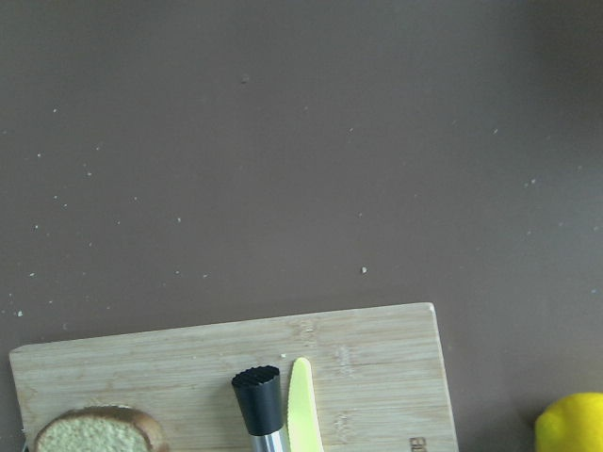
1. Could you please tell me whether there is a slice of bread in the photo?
Yes, there is a slice of bread in the photo.
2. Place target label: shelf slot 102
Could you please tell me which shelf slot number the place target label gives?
The label gives shelf slot 102.
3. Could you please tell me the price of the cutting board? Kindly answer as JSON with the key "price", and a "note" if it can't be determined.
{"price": null, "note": "The price can't be told from the photo."}
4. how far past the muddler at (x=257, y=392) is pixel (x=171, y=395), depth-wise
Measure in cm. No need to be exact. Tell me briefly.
Relative to the muddler at (x=257, y=392), pixel (x=171, y=395) is further back by 5 cm.
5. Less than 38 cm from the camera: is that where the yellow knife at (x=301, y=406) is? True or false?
true
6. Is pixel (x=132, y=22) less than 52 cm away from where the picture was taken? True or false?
true
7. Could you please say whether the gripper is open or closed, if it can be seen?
The gripper isn't clearly visible.
